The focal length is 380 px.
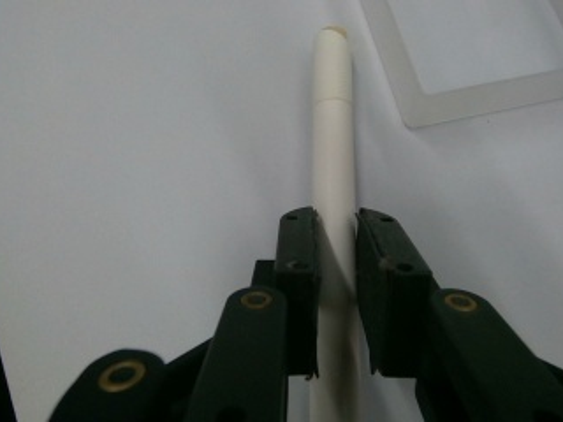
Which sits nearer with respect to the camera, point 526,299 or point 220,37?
point 526,299

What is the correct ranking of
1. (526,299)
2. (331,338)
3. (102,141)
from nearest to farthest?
(331,338), (526,299), (102,141)

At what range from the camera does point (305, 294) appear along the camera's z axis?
0.071m

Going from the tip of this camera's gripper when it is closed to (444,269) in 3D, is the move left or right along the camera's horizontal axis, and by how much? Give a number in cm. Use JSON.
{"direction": "right", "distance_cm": 3.5}

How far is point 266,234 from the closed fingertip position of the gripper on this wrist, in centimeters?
1.9

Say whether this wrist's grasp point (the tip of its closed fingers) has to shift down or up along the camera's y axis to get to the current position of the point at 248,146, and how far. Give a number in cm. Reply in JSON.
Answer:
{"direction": "up", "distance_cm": 2.8}

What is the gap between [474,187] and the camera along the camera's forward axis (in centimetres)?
11.8

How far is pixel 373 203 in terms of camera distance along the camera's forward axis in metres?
0.118

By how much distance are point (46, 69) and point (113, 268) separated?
0.079 m

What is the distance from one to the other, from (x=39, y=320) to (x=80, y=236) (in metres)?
0.026

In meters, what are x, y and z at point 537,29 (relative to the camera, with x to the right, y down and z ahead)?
(0.092, -0.066, 0.133)

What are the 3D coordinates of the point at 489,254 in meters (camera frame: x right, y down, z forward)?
(0.063, 0.013, 0.112)

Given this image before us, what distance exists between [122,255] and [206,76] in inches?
2.63

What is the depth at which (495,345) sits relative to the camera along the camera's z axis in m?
0.055

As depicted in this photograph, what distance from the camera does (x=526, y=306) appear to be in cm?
10.7

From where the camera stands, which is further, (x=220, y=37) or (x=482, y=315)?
(x=220, y=37)

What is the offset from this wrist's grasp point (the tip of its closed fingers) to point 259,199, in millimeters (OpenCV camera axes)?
(-20, -10, 9)

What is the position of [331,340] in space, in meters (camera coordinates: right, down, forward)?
(0.011, 0.028, 0.084)

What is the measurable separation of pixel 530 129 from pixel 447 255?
53 mm

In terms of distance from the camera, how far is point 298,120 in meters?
0.128

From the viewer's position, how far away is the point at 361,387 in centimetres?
8.4

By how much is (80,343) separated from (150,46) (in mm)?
102

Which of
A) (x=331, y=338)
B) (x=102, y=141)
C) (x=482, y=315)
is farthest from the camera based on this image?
(x=102, y=141)

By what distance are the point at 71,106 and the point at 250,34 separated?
6.8 cm

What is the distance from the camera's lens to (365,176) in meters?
0.121

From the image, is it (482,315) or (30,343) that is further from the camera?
(30,343)

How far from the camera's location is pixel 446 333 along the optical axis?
5.9cm
